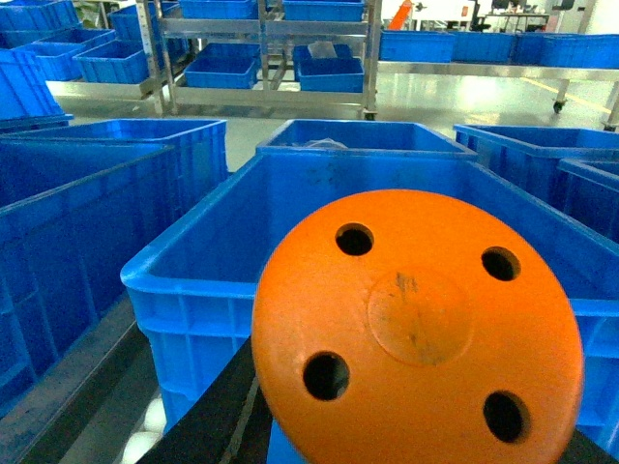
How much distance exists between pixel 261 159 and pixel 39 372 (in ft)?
1.20

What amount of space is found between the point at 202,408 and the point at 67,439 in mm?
322

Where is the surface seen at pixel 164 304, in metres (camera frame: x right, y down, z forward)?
(-0.083, 0.034, 0.212)

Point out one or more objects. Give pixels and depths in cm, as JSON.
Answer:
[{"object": "orange cap", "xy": [422, 333], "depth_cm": 7.0}]

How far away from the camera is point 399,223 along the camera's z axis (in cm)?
7.2

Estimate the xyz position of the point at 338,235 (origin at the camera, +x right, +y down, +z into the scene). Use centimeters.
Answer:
(0.4, -0.1, 7.3)

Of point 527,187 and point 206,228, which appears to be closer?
point 206,228

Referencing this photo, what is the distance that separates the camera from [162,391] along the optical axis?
0.24 metres

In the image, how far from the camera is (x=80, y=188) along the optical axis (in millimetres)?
399

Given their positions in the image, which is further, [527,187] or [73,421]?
[527,187]

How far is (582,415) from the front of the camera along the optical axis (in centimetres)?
24.5

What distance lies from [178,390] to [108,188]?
12.14 inches

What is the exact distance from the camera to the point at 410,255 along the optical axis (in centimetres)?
7.3

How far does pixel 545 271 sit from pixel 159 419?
34.2cm

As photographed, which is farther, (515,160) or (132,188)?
(515,160)

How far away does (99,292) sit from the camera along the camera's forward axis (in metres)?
0.43

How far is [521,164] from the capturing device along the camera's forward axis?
67.2 cm

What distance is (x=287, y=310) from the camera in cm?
7.3
